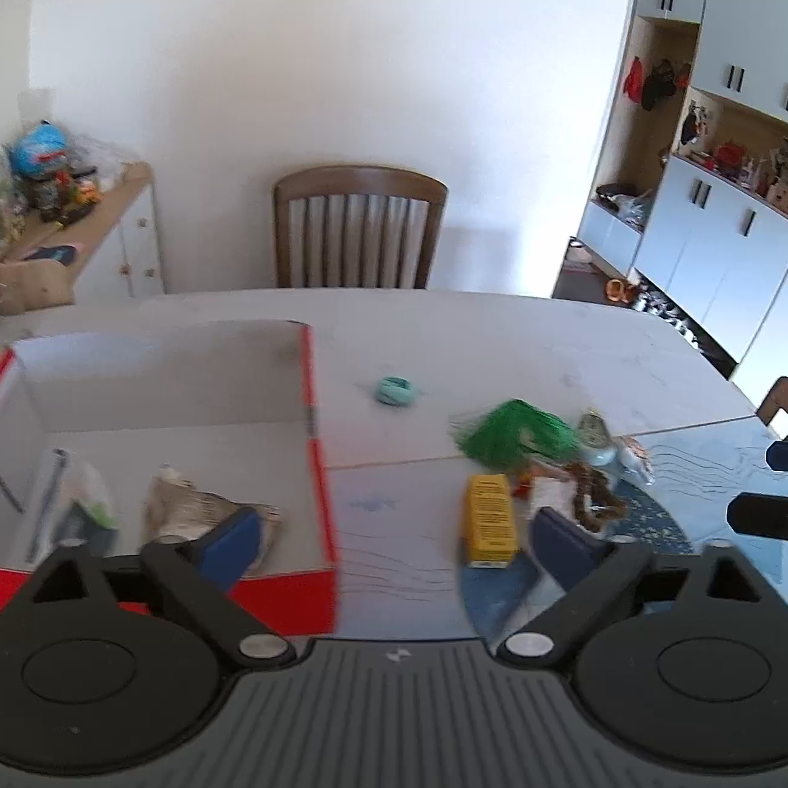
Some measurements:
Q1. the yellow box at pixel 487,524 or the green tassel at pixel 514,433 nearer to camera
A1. the yellow box

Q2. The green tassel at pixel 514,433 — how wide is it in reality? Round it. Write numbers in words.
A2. six centimetres

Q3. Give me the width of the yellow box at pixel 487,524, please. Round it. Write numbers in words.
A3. four centimetres

